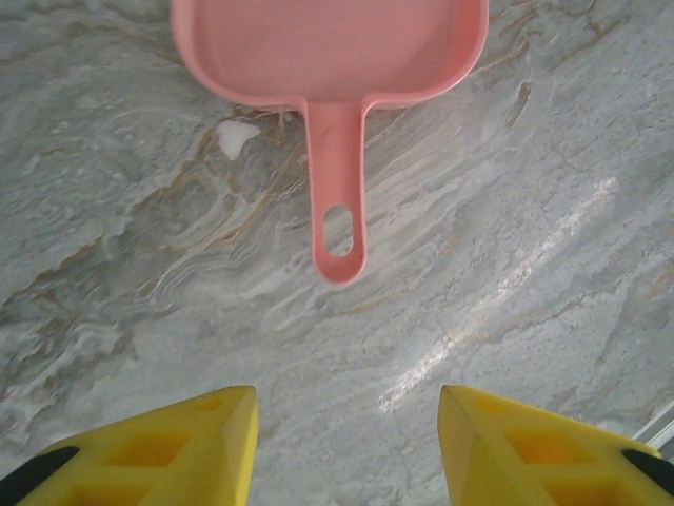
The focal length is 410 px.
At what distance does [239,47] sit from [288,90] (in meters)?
0.031

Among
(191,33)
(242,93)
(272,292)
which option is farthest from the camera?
(272,292)

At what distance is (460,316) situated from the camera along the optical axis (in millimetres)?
233

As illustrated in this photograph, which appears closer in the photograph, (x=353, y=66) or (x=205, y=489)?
(x=205, y=489)

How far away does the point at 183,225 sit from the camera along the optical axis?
21.9 centimetres

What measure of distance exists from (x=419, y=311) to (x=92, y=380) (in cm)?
18.9

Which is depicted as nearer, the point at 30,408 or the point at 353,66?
the point at 353,66

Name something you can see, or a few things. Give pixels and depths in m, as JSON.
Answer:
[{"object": "pink dustpan", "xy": [328, 54], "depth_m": 0.205}, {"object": "table", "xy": [548, 265], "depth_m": 0.230}]

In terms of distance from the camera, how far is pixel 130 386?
0.234m

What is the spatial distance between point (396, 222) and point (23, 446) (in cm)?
25.0

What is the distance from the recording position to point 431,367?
23.8cm

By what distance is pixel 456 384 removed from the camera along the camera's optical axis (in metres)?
0.240

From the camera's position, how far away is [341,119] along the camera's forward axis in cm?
19.0

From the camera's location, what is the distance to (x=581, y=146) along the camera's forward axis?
0.219m

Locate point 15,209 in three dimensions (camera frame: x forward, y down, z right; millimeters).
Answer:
(214, -23, -172)

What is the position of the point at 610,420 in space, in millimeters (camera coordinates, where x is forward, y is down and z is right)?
(248, 101, 163)

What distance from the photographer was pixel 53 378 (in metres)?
0.231

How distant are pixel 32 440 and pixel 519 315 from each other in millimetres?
290
